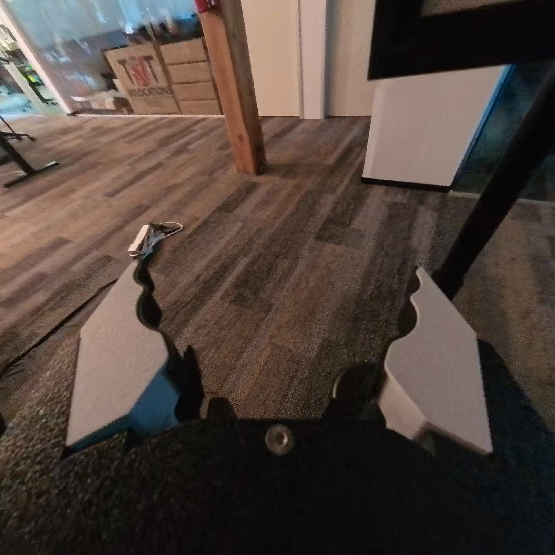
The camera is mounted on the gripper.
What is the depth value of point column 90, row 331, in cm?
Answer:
Its depth is about 8.0 cm.
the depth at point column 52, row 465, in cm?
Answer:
Looks like 4.9 cm.
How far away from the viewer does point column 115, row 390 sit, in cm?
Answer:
I'd estimate 6.2 cm.
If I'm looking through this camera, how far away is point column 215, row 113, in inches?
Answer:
125.0 in from the camera.
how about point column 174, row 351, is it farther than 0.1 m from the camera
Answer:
No
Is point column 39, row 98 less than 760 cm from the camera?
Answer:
Yes
